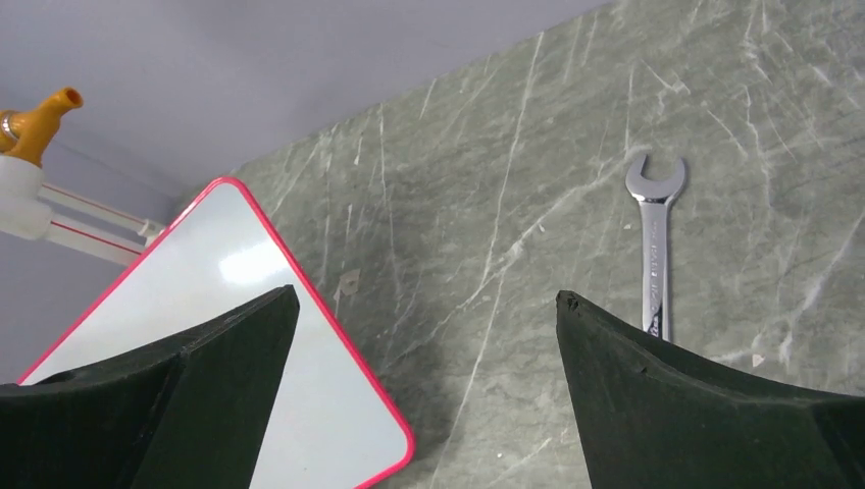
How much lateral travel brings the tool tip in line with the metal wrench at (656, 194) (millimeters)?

right by 184 mm

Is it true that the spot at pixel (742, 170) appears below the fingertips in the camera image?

no

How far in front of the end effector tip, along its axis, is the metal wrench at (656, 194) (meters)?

0.185 m

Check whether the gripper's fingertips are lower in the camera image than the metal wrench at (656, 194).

yes

